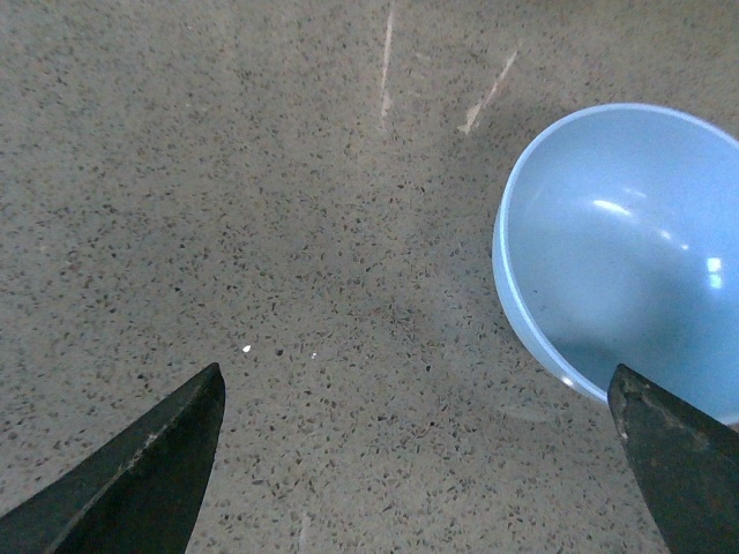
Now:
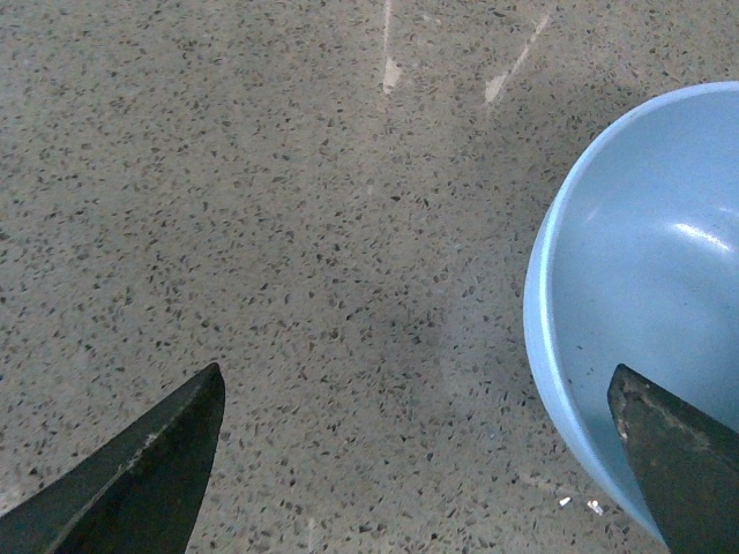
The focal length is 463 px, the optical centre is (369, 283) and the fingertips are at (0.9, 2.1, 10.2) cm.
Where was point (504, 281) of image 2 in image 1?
[480, 245]
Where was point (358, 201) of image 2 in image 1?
[373, 188]
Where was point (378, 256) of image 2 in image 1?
[388, 227]
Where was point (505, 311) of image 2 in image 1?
[481, 267]
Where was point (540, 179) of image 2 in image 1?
[506, 174]
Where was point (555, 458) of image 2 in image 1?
[520, 370]
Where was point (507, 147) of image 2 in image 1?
[481, 150]
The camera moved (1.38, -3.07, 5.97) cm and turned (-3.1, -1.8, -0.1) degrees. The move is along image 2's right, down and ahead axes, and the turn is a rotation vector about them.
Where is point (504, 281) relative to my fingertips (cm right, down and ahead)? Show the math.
Match in image 1: (480, 245)
Lens distortion: small
Corrected for the turn = (480, 245) rotated by (3.1, 1.8, 0.1) degrees = (496, 219)
Parallax in y = 219 - 281 = -62 px
Pixels from centre = 219 - 283 = -64 px
Depth = (focal length × move down - pixels from centre × move ahead) / parallax = (463 × (-3.07) - (-64) × 5.97) / (-62) = (-1421.41 - (-382.08)) / (-62) = -1039.33 / (-62) = 16.8 cm
Right of the camera = (x - centre x) × depth / focal length = (504 - 369) × 16.8 / 463 = 4.9 cm
Down from the camera = (y - centre y) × depth / focal length = (281 - 283) × 16.8 / 463 = -0.1 cm
From the fingertips = (right, down, depth) - fingertips = (4.9, -0.1, 16.8) - (0.9, 2.1, 10.2) = (4.0, -2.2, 6.6) cm
Is that point where the fingertips would close? no
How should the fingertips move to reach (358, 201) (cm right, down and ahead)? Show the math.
Match in image 1: (373, 188)
Lens distortion: small
Corrected for the turn = (373, 188) rotated by (3.1, 1.8, 0.1) degrees = (388, 162)
Parallax in y = 162 - 201 = -39 px
Pixels from centre = 162 - 283 = -121 px
Depth = (focal length × move down - pixels from centre × move ahead) / parallax = (463 × (-3.07) - (-121) × 5.97) / (-39) = (-1421.41 - (-722.37)) / (-39) = -699.04 / (-39) = 17.9 cm
Right of the camera = (x - centre x) × depth / focal length = (358 - 369) × 17.9 / 463 = -0.4 cm
Down from the camera = (y - centre y) × depth / focal length = (201 - 283) × 17.9 / 463 = -3.2 cm
From the fingertips = (right, down, depth) - fingertips = (-0.4, -3.2, 17.9) - (0.9, 2.1, 10.2) = (-1.3, -5.3, 7.7) cm
Is that point where the fingertips would close? no
